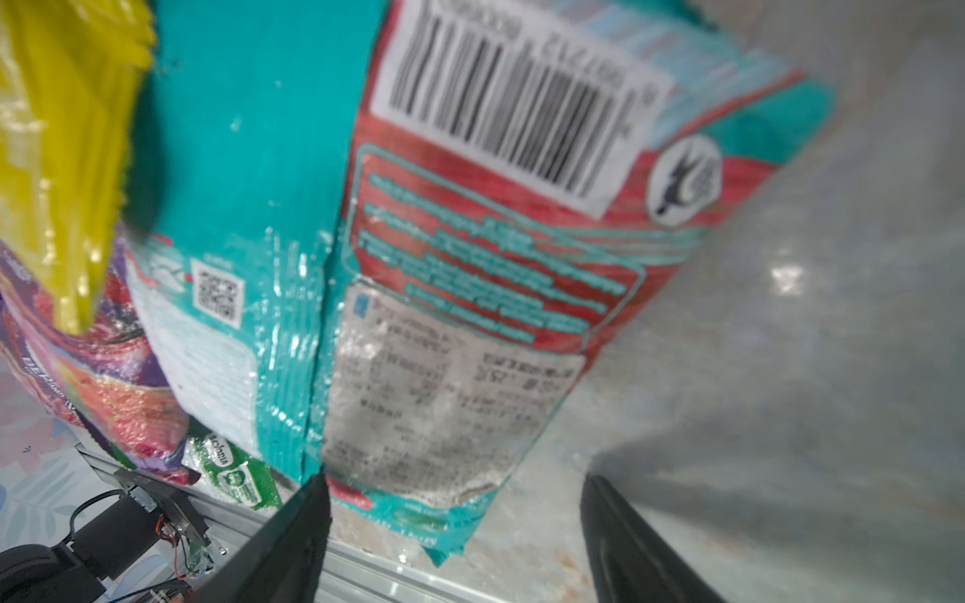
Question: Is the gripper located left or right of the green packet in the camera view?
Answer: right

Question: As pictured, are the gripper fingers to the right or the left of the yellow pack?
Answer: right

Question: Is the white barcode label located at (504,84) to the left or right of the yellow pack in the image?
Answer: right

Question: If the gripper picked up the yellow pack, would it bring it closer to the camera or farther from the camera to place it at the green packet?
Answer: farther

Question: Would carrying the white barcode label to the green packet move it farther from the camera or closer to the camera?
Answer: farther

Question: Given the white barcode label, is the green packet down or up from it in the picture?
Answer: down

Question: On the screen, which way vertically is the yellow pack from the green packet? Up or down?
Answer: up

